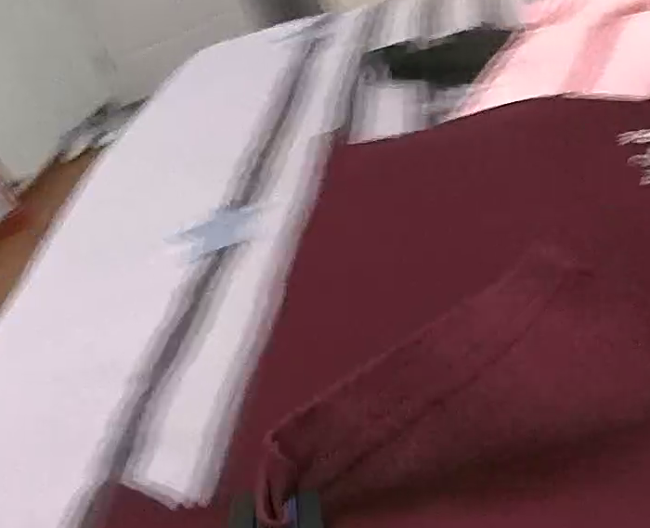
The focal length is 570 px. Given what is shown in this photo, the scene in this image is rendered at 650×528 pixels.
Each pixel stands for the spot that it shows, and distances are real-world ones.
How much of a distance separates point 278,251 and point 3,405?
1.036 ft

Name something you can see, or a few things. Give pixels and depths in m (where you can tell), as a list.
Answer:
- maroon T-shirt (504, 291)
- pink garment (606, 20): 0.603 m

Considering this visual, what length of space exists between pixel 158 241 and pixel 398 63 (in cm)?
38.9

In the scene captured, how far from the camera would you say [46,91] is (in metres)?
2.276

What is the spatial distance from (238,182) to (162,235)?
0.106 meters

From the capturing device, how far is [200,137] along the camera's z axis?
794mm

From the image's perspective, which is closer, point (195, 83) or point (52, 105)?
point (195, 83)

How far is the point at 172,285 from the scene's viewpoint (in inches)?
21.44

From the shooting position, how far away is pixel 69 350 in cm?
52.3

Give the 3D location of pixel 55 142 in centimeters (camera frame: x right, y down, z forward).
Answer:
(-116.8, -57.5, 230.1)

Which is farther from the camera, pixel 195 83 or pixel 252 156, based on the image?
pixel 195 83

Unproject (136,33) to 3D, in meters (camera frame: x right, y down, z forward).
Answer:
(-0.825, -1.086, 2.386)

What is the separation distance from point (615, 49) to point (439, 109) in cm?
23.0

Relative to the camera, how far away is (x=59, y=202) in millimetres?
2005

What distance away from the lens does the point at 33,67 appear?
7.236ft

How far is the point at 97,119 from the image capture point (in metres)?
2.475

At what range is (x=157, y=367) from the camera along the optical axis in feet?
1.525
